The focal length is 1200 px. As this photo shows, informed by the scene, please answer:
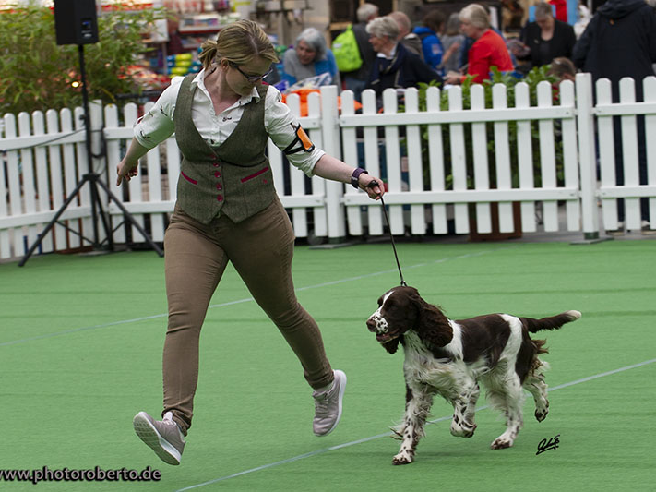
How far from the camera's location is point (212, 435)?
17.4 ft

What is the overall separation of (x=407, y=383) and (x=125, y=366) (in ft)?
8.68

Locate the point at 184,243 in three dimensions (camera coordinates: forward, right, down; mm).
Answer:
(4771, -571, -11)

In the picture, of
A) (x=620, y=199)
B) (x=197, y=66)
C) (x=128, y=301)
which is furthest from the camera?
(x=197, y=66)

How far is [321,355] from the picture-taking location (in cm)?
521

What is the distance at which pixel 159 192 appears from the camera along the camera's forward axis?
40.3 ft

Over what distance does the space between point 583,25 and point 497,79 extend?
5.69 m

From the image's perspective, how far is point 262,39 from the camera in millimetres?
4612

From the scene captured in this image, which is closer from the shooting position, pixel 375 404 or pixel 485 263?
pixel 375 404

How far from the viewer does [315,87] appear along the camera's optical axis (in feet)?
41.7

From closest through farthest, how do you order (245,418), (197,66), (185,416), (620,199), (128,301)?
1. (185,416)
2. (245,418)
3. (128,301)
4. (620,199)
5. (197,66)

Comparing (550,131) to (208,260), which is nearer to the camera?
(208,260)

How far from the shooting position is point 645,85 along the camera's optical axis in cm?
1052

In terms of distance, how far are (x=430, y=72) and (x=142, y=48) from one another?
339 centimetres

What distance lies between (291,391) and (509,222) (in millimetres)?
5404

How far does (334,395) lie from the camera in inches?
205

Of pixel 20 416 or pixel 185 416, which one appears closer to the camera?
pixel 185 416

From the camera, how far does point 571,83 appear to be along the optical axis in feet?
34.9

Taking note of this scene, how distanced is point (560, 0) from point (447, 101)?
26.6 feet

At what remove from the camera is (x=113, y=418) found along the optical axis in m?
5.69

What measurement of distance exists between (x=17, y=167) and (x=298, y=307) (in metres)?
7.43

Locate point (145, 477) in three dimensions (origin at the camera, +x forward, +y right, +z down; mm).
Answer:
(4741, -720, 912)

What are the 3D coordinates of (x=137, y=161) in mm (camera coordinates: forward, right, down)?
(5082, -802, -358)
